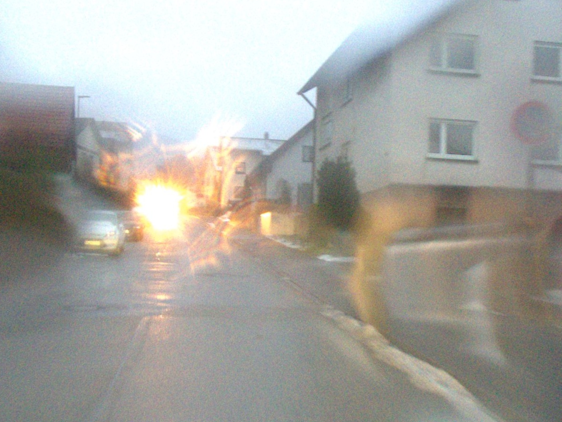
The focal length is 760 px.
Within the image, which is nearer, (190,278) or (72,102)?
(190,278)

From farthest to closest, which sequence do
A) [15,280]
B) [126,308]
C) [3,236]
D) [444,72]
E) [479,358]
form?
[444,72] → [3,236] → [15,280] → [126,308] → [479,358]

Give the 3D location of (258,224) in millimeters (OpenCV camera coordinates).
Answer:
(-1446, 803, 49784)

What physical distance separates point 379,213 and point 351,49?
790 centimetres

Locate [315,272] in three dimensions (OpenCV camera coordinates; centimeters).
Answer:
(94, 157, 2051)

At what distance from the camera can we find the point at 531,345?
858 cm

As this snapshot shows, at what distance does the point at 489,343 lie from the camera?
8812 mm

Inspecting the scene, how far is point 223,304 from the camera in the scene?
13243mm

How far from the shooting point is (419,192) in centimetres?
2648

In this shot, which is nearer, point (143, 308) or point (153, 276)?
point (143, 308)

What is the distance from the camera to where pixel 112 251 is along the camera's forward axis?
2642 cm

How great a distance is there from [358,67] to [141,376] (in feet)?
83.0

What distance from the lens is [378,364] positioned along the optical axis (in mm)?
8190

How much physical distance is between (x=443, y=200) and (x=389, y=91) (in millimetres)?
4143

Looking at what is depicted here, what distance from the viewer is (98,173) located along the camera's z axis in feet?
248

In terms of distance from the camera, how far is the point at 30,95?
145ft

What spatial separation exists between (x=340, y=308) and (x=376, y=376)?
541 centimetres

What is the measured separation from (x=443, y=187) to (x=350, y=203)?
333cm

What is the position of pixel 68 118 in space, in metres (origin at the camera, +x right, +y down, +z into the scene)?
(-11.97, -4.99, 43.29)

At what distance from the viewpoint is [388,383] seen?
732 centimetres

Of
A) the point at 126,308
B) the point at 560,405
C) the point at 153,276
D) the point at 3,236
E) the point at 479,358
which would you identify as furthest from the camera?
the point at 3,236

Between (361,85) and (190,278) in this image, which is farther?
(361,85)

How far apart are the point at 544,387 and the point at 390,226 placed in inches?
775
